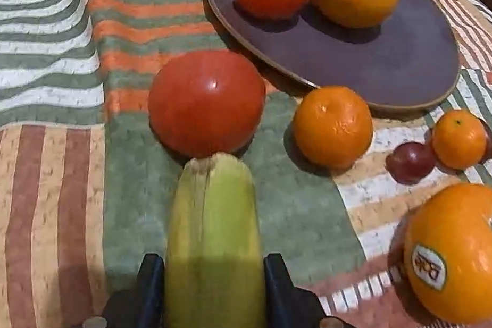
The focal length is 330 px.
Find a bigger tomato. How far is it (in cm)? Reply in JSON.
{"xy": [207, 98], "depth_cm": 12.4}
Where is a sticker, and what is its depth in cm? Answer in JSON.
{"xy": [428, 266], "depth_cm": 10.3}
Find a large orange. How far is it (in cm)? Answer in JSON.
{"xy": [464, 242], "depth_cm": 9.4}
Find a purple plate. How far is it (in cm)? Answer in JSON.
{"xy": [401, 64], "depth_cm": 18.5}
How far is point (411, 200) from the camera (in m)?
0.143
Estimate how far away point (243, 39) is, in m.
0.167
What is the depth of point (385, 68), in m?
0.181
